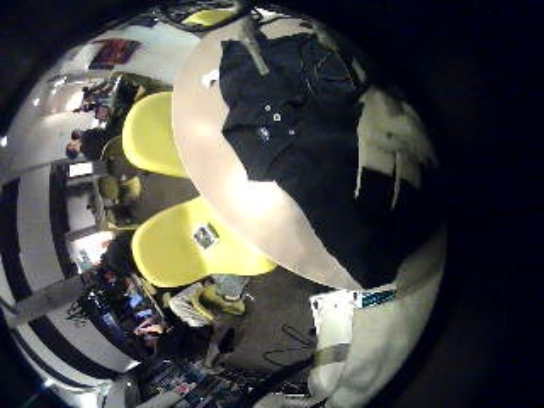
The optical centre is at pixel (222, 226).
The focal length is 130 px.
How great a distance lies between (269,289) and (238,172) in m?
1.23

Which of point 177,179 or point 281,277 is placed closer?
point 281,277

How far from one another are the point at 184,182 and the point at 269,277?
4.583 feet

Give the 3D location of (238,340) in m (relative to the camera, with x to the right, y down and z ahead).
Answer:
(0.181, 1.187, 1.020)

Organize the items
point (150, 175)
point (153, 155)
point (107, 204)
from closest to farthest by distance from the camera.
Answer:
point (153, 155) < point (150, 175) < point (107, 204)

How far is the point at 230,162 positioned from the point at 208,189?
0.08 m

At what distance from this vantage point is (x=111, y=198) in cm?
166.0

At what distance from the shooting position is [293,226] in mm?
197

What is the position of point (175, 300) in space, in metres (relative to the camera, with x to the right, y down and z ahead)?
(-0.446, 0.728, 1.101)

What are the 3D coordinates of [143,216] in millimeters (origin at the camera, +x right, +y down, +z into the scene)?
(-1599, -196, 2369)

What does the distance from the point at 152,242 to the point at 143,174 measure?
2.01 meters

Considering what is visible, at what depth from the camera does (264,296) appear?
1167mm

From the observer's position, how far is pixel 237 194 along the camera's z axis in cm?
24.4

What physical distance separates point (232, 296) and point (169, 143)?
1.36 meters

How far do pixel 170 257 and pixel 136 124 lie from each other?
2.272ft

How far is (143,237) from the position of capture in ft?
2.01

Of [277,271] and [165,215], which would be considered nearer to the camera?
[165,215]

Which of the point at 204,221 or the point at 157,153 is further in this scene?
the point at 204,221

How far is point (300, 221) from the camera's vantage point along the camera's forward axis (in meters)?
0.19

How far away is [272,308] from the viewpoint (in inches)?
44.61

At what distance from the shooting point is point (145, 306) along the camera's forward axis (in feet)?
4.47

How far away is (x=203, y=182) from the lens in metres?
0.28

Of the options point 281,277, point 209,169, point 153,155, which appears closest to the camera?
point 209,169
